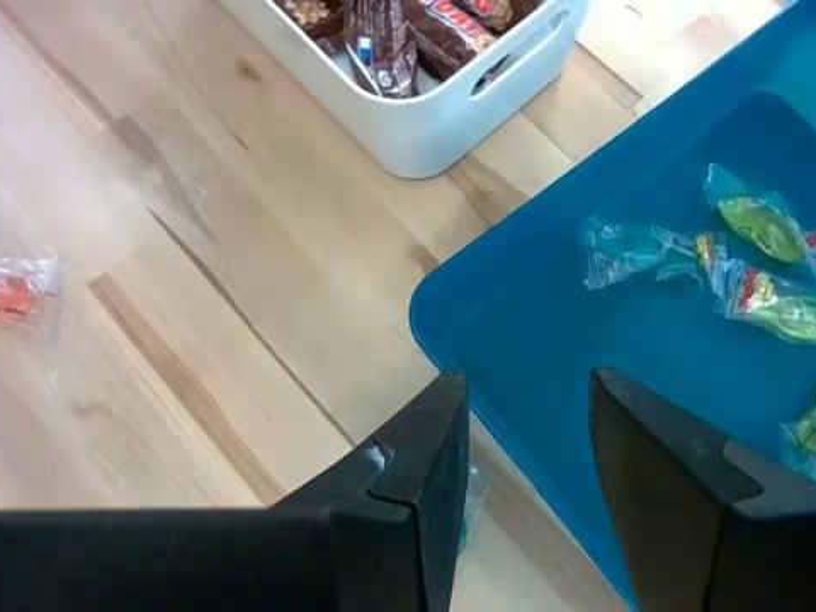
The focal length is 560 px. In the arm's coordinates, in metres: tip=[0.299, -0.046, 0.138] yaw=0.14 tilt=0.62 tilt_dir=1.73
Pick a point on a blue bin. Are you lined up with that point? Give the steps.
Blue bin: pixel (765, 391)
Where the gripper would land if it went straight down: (518, 426)
Error right in the image ≈ 0.118 m
Error up in the image ≈ 0.016 m
Image right, in the arm's axes = (cos(yaw), sin(yaw)) = (cos(0.14), sin(0.14)) = (0.990, 0.140)
Image up, in the arm's axes = (-sin(yaw), cos(yaw)) = (-0.140, 0.990)
Move = error right × image right + error up × image up = 0.118 × (0.990, 0.140) + 0.016 × (-0.140, 0.990) = (0.115, 0.032) m
New position = tip + move = (0.299, -0.046) + (0.115, 0.032) = (0.414, -0.014) m
Length of the move = √(0.115² + 0.032²) = 0.119 m
Lined up (within 0.02 m)? 0.119 ≥ 0.02, so no
